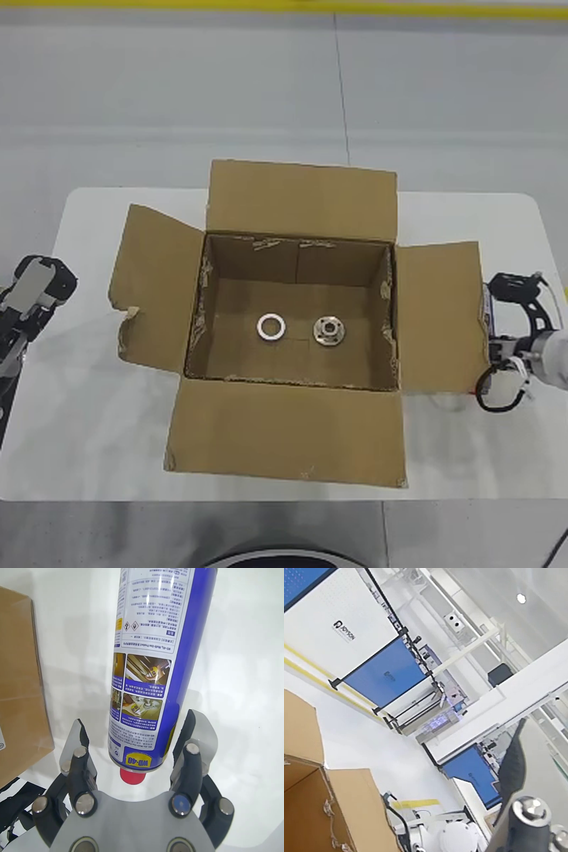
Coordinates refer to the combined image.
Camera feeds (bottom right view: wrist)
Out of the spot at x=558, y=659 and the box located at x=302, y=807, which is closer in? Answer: It's the box located at x=302, y=807.
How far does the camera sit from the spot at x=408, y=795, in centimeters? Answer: Depth: 422.9 centimeters.
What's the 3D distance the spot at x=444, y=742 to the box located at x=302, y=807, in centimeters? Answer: That's roughly 658.1 centimeters.
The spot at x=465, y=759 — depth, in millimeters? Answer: The camera is 7300 millimeters from the spot at x=465, y=759.
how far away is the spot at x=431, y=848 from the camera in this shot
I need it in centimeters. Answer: The depth is 63.7 centimeters.
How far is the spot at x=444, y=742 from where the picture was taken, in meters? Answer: Close to 7.075 meters.
